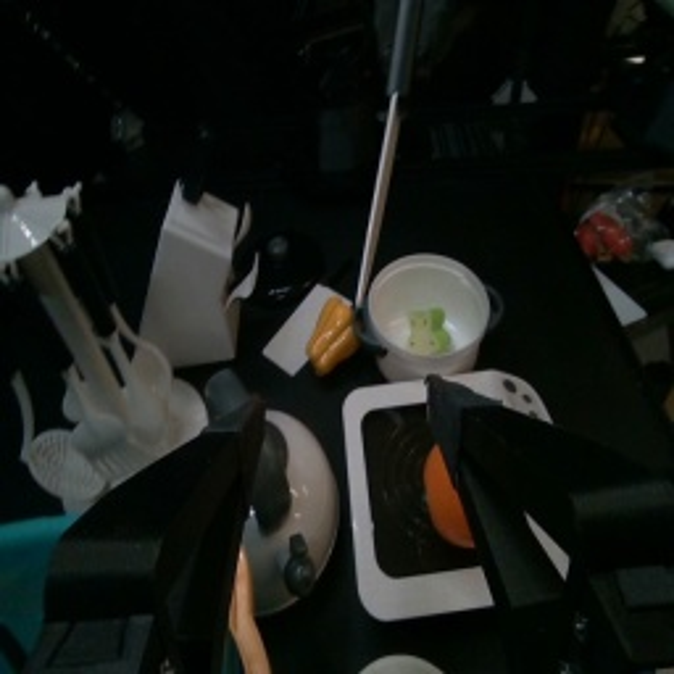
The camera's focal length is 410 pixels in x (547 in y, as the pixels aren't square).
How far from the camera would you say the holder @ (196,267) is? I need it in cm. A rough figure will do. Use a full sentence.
From the viewpoint of this photo, the holder @ (196,267) is 43 cm away.

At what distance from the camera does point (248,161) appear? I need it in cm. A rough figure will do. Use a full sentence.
Measured from the camera, point (248,161) is 78 cm away.

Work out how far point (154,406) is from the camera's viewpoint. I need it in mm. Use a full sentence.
From where the picture was taken, point (154,406) is about 375 mm away.

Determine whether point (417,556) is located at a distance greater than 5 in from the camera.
yes

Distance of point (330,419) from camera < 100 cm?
yes

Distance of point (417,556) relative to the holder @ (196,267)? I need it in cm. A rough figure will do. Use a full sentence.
Measured in 3D, the distance from the holder @ (196,267) to point (417,556) is 30 cm.

